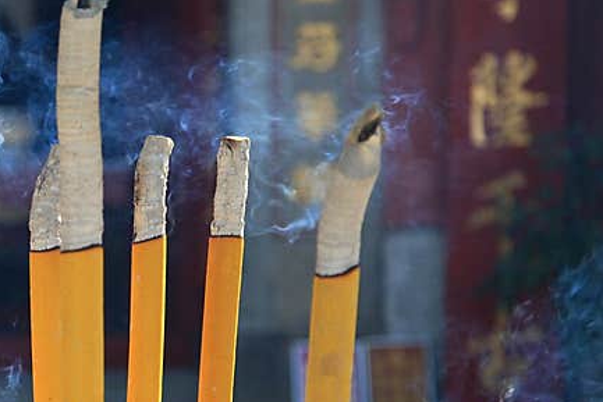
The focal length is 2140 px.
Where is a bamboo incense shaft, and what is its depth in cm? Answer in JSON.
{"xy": [80, 369], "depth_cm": 65.0}
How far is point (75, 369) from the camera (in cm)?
65.0
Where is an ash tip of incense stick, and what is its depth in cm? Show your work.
Pixel: (152, 188)
Edge pixels: (145, 241), (156, 134)
Apparent span = sqrt((156 - 145)^2 + (241 - 134)^2) = 108 px
True span: about 3.4 cm
Distance from the camera = focal length * true span / apparent span = 2140 * 3.4 / 108 = 67.4 cm
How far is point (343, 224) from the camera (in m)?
0.638
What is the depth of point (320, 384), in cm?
66.8
